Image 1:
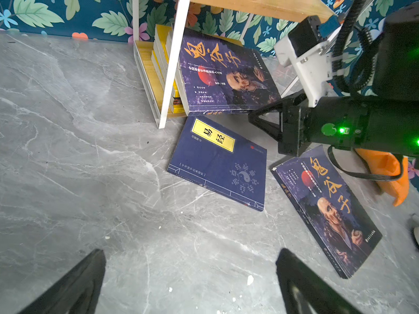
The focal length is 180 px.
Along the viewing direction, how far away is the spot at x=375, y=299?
Along the camera's viewing axis, the spot at x=375, y=299 is 338 millimeters out.
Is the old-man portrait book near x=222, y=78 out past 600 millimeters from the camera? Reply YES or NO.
NO
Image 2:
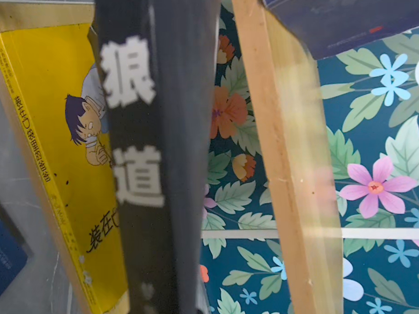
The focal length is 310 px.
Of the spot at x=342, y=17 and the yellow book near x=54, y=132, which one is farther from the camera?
Of the yellow book near x=54, y=132 and the spot at x=342, y=17, the one sitting further away is the yellow book near x=54, y=132.
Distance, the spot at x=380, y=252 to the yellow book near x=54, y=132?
The direct distance between the spot at x=380, y=252 and the yellow book near x=54, y=132 works out to 420 millimeters.
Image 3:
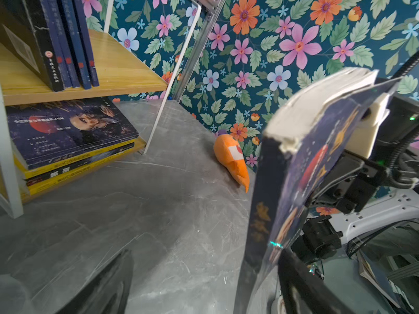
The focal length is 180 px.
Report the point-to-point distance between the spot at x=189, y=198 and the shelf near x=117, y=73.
Straight-line distance, the spot at x=189, y=198 to the shelf near x=117, y=73: 321 millimeters.
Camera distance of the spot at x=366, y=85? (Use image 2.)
The camera's distance to the spot at x=366, y=85 comes out to 383 millimeters.
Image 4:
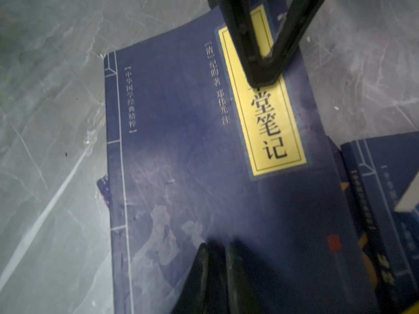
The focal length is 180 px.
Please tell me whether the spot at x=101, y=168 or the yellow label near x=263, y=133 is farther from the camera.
Of the spot at x=101, y=168 and the yellow label near x=263, y=133, the one farther from the camera is the spot at x=101, y=168.
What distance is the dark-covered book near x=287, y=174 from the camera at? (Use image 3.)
The depth of the dark-covered book near x=287, y=174 is 65 millimeters.
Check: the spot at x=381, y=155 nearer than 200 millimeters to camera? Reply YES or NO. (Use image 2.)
NO
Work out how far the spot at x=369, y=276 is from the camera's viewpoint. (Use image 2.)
The range from the camera to the spot at x=369, y=276 is 454 millimeters.
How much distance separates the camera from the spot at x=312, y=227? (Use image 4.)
The range from the camera to the spot at x=312, y=227 is 92 millimeters.
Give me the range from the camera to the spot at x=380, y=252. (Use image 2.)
Along the camera's viewing axis, the spot at x=380, y=252 is 439 millimeters out.
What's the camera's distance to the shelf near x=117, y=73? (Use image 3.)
The shelf near x=117, y=73 is at a depth of 317 millimeters.
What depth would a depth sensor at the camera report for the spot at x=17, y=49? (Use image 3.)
The depth of the spot at x=17, y=49 is 192 millimeters.
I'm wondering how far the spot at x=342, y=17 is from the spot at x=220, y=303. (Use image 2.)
Measured in 3D, the distance from the spot at x=220, y=303 to the spot at x=342, y=17 is 493 millimeters.
